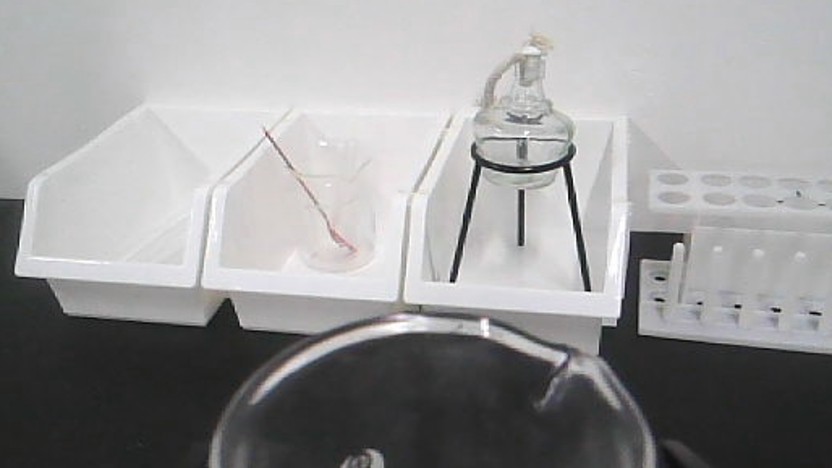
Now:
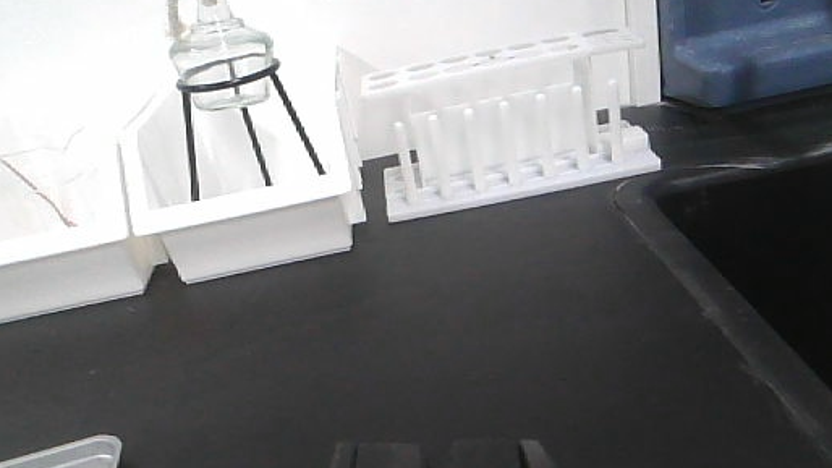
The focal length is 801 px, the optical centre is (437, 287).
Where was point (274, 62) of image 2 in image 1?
[570, 150]
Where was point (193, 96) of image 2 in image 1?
[484, 169]
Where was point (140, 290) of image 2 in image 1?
hidden
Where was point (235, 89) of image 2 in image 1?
[526, 176]
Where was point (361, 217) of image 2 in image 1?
[613, 322]
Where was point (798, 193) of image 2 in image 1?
out of view
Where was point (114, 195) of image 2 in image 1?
[393, 256]
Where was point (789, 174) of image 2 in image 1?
out of view
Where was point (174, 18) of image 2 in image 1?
[488, 93]
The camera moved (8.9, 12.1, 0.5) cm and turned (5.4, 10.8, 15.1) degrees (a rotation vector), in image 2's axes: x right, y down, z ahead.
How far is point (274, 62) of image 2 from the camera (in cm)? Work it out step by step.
Match in image 1: (570, 150)
Lens distortion: small
With the camera's turn undone = (570, 150) rotated by (-5.4, -10.8, -15.1) degrees = (389, 217)
Parallax in y = 217 - 62 = 155 px
Pixels from centre = 217 - 287 = -70 px
Depth = (focal length * move down - pixels from centre * move ahead) / parallax = (801 * 12.1 - (-70) * 0.5) / 155 = (9692.1 - (-35)) / 155 = 9727.1 / 155 = 62.8 cm
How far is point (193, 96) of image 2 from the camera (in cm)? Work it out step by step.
Match in image 1: (484, 169)
Lens distortion: small
With the camera's turn undone = (484, 169) rotated by (-5.4, -10.8, -15.1) degrees = (312, 256)
Parallax in y = 256 - 96 = 160 px
Pixels from centre = 256 - 287 = -31 px
Depth = (focal length * move down - pixels from centre * move ahead) / parallax = (801 * 12.1 - (-31) * 0.5) / 160 = (9692.1 - (-15.5)) / 160 = 9707.6 / 160 = 60.7 cm
